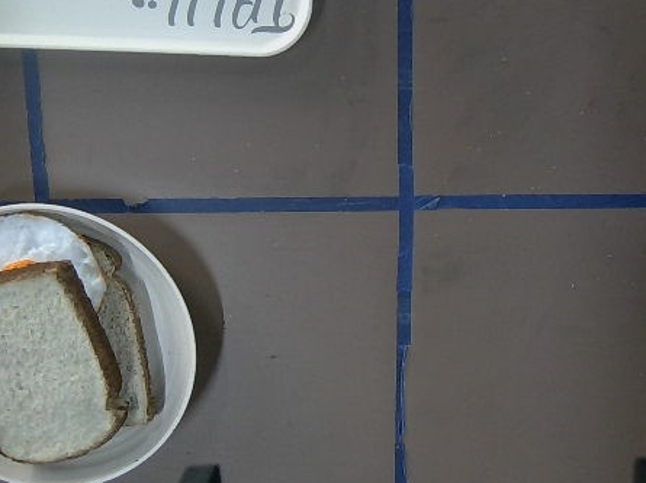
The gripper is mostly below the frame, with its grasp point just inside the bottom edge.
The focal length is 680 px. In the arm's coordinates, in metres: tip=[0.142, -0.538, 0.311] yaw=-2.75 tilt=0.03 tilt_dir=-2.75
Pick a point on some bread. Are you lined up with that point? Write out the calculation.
Bread: pixel (16, 335)
Going straight down, the gripper lands at: (377, 268)
Error right in the picture ≈ -0.230 m
Error up in the picture ≈ -0.031 m
Picture right, in the arm's axes = (cos(yaw), sin(yaw)) = (cos(-2.75), sin(-2.75)) = (-0.924, -0.382)
Picture up, in the arm's axes = (-sin(yaw), cos(yaw)) = (0.382, -0.924)
Move = error right * picture right + error up * picture up = -0.230 * (-0.924, -0.382) + (-0.031) * (0.382, -0.924) = (0.201, 0.117) m
New position = tip + move = (0.142, -0.538) + (0.201, 0.117) = (0.343, -0.421) m
Distance to move = sqrt(0.201^2 + 0.117^2) = 0.233 m
Lined up (within 0.02 m)? 0.233 >= 0.02, so no
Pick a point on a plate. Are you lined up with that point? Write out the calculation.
Plate: pixel (169, 335)
Going straight down, the gripper lands at: (377, 268)
Error right in the picture ≈ -0.146 m
Error up in the picture ≈ -0.044 m
Picture right, in the arm's axes = (cos(yaw), sin(yaw)) = (cos(-2.75), sin(-2.75)) = (-0.924, -0.382)
Picture up, in the arm's axes = (-sin(yaw), cos(yaw)) = (0.382, -0.924)
Move = error right * picture right + error up * picture up = -0.146 * (-0.924, -0.382) + (-0.044) * (0.382, -0.924) = (0.118, 0.096) m
New position = tip + move = (0.142, -0.538) + (0.118, 0.096) = (0.260, -0.442) m
Distance to move = sqrt(0.118^2 + 0.096^2) = 0.152 m
Lined up (within 0.02 m)? 0.152 >= 0.02, so no
